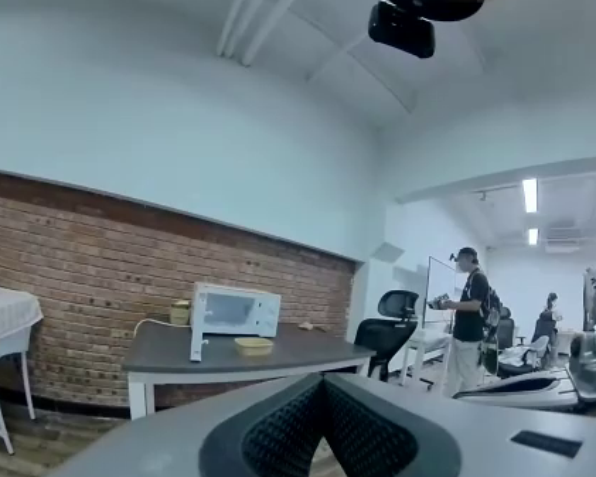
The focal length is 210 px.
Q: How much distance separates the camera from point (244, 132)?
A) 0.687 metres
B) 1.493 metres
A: B) 1.493 metres
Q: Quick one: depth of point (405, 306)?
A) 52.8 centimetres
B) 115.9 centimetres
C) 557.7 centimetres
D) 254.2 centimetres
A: B) 115.9 centimetres
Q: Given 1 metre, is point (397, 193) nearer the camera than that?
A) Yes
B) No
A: B) No
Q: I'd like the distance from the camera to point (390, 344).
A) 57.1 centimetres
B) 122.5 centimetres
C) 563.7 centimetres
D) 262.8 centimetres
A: B) 122.5 centimetres
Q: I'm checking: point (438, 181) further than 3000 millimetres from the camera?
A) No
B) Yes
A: A) No
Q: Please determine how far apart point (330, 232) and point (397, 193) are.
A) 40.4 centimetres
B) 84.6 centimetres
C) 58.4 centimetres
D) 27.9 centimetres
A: B) 84.6 centimetres
